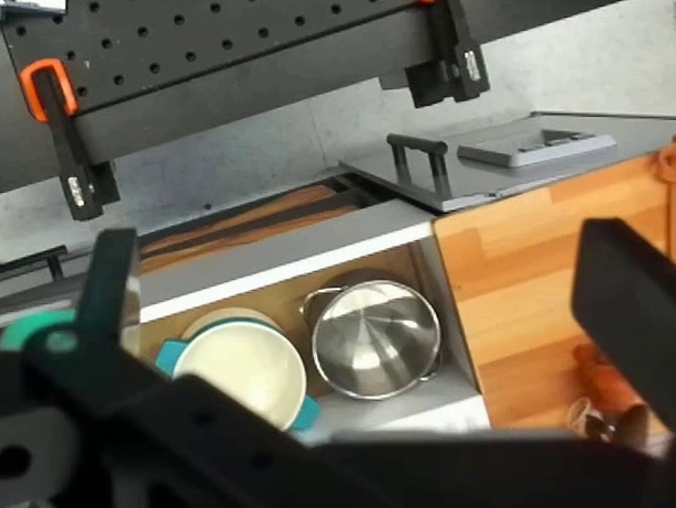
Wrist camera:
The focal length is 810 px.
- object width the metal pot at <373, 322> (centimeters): 12.4
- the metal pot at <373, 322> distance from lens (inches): 30.9
